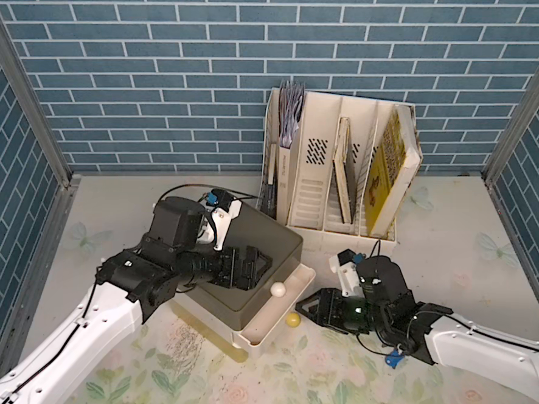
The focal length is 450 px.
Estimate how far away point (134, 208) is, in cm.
116.0
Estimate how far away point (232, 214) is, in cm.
70.9
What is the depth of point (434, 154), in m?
1.22
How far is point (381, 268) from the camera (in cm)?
68.8
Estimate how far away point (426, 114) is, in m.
1.12
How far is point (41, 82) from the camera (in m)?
1.05
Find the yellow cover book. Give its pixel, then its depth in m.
(398, 162), 0.921 m
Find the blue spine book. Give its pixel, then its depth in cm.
(276, 194), 94.6 cm
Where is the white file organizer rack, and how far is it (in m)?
(333, 167), 0.997 m
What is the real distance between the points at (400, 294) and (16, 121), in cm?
93.5
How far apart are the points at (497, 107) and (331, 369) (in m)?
0.76
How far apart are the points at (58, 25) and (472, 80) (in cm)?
93.1
